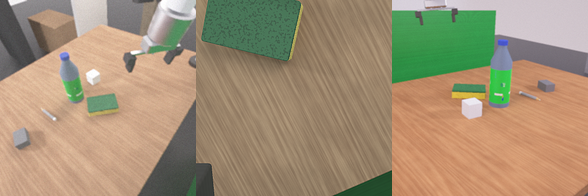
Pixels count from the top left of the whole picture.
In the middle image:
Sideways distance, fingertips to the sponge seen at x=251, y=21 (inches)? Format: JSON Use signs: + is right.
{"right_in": -2.7}

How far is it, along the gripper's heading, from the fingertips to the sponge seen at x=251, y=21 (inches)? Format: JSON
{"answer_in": 8.7}

